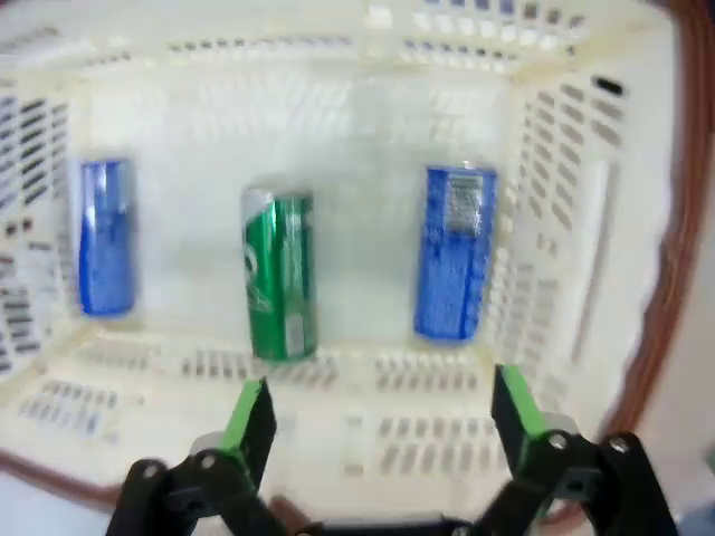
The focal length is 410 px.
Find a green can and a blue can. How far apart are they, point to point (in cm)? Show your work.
Green can: at (279, 254), depth: about 27.5 cm
Blue can: at (458, 231), depth: about 26.9 cm
Difference across the image: about 12.3 cm
Depth difference = 27.5 - 26.9 = 0.6 cm
Total distance = sqrt(difference across the image^2 + depth difference^2) = sqrt(12.3^2 + 0.6^2) = 12.3 cm
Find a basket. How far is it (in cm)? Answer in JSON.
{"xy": [333, 95], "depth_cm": 28.1}
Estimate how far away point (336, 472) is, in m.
0.200
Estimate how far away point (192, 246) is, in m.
0.318
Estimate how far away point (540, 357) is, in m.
0.221
